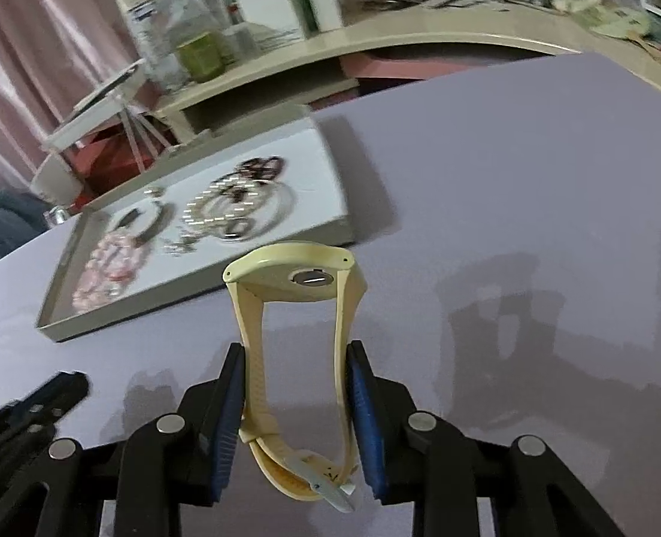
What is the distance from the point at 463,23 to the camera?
527 mm

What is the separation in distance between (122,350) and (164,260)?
90mm

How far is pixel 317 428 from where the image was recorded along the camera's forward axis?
0.180 meters

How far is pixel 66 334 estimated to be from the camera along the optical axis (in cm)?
26.8

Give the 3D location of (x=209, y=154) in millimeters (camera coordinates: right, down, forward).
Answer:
(-130, -125, 373)

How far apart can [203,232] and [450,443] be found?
282 millimetres

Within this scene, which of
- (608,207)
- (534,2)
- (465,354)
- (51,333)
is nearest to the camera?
(465,354)

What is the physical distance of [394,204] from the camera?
26.5 centimetres

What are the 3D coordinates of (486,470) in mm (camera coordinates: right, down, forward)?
(36, 45, 68)

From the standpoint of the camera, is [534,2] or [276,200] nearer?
[276,200]

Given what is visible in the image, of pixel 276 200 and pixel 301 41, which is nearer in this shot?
pixel 276 200

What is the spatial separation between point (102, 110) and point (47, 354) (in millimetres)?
511

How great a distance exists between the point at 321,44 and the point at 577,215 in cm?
59.2

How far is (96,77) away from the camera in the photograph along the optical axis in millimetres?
814

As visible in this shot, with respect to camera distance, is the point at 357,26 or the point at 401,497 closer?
the point at 401,497

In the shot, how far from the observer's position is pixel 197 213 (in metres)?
0.329

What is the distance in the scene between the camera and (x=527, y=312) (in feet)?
0.608

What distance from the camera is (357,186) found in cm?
29.0

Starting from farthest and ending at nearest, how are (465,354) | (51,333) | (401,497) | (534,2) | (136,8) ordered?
(136,8) → (534,2) → (51,333) → (465,354) → (401,497)

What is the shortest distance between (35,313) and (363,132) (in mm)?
413

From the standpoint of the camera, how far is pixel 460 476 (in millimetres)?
61

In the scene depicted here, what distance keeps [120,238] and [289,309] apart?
20.8 centimetres

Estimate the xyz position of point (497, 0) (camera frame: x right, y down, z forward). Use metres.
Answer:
(0.382, -0.574, 0.585)
